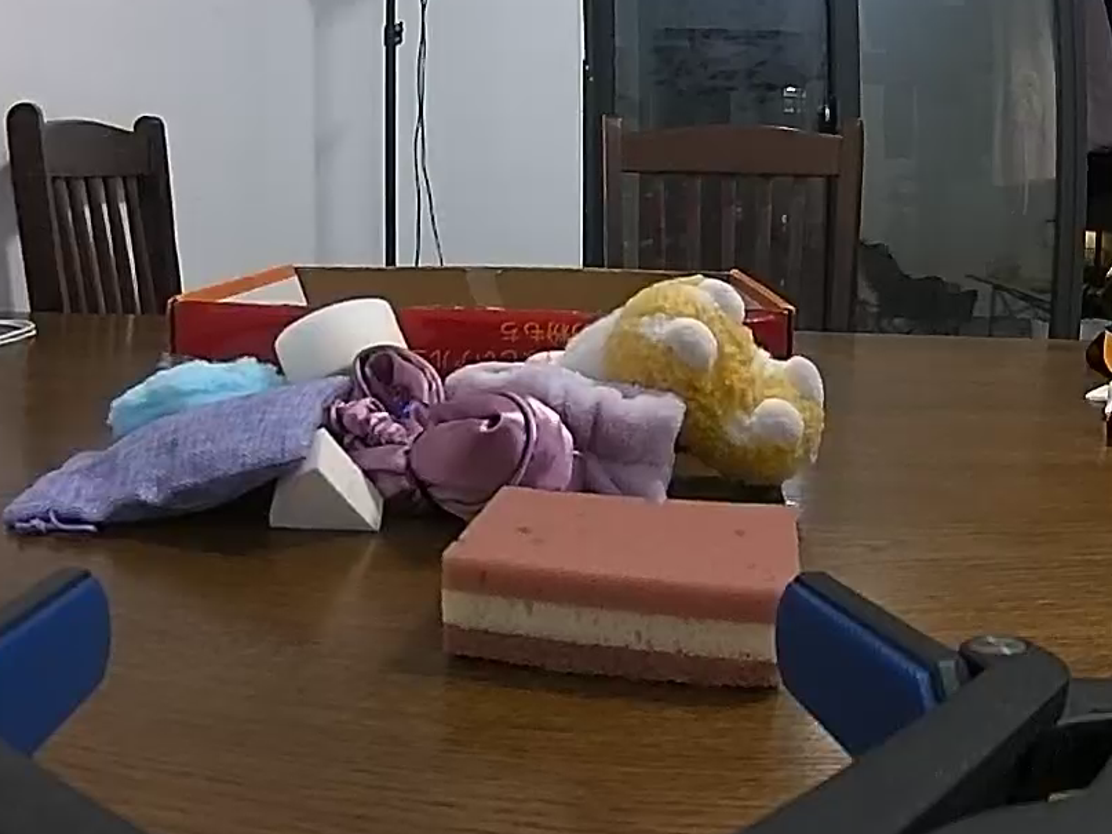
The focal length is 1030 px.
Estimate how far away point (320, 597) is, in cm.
32.9
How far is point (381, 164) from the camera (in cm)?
226.5
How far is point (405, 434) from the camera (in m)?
0.410
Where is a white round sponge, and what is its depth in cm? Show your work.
Position in the image: (342, 338)
Edges: (277, 363), (395, 316)
Apparent span = sqrt((395 - 277)^2 + (363 - 316)^2) = 127 px
Actual span ≈ 5.9 cm
Distance = focal length * actual span / apparent span = 1030 * 5.9 / 127 = 47.9 cm
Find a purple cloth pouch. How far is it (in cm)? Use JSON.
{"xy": [183, 469], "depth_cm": 38.0}
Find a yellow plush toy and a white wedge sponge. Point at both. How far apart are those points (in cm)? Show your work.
Yellow plush toy: pixel (721, 379), depth ≈ 40.8 cm
White wedge sponge: pixel (324, 499), depth ≈ 38.3 cm
Gap in the image plane ≈ 16.4 cm
Depth gap = 40.8 - 38.3 = 2.5 cm
Distance = sqrt(gap in the image plane^2 + depth gap^2) = sqrt(16.4^2 + 2.5^2) = 16.6 cm
